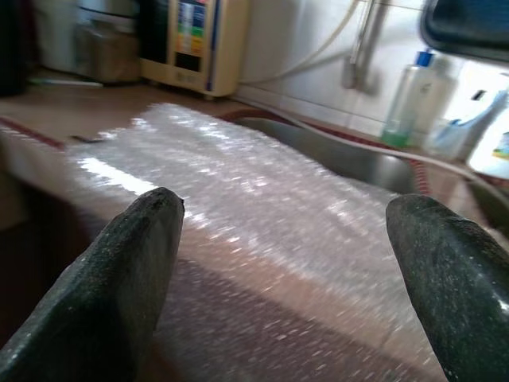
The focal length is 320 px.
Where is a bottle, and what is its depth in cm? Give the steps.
Pixel: (416, 83)
Endpoints: (396, 92), (425, 103)
Apparent size = sqrt((425 - 396)^2 + (103 - 92)^2) = 31 px
True size: about 6.2 cm
Depth = focal length * true size / apparent size = 320 * 6.2 / 31 = 64.0 cm
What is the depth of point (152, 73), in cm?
75.9
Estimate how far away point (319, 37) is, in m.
0.751
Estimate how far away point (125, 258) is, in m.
0.064
